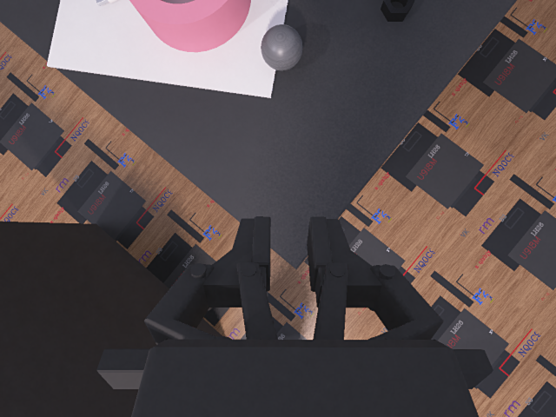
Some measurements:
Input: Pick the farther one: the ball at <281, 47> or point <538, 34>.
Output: point <538, 34>
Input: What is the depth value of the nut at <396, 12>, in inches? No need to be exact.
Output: 13 in
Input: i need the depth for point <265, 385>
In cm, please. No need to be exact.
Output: 6 cm
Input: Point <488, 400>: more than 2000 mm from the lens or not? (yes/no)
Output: no
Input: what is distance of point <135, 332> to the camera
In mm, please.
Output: 719 mm
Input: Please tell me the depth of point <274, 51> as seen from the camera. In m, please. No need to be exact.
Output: 0.31 m
